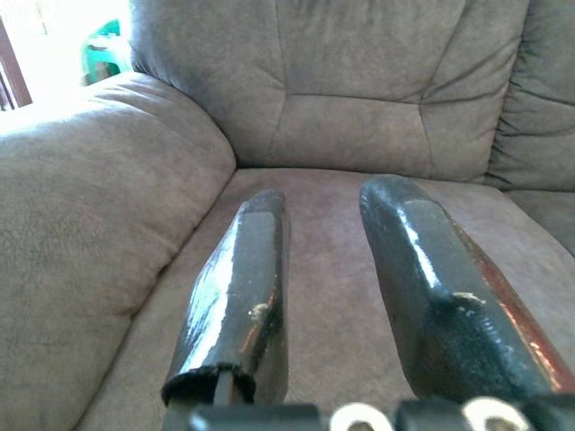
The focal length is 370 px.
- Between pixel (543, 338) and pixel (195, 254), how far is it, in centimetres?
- 38.1 centimetres
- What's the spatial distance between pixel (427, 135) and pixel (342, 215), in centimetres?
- 24.6 centimetres
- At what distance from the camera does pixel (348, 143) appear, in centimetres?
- 60.3 centimetres
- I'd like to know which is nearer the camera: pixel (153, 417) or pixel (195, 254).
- pixel (153, 417)
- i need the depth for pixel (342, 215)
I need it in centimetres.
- 47.6 centimetres
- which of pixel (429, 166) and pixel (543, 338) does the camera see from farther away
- pixel (429, 166)
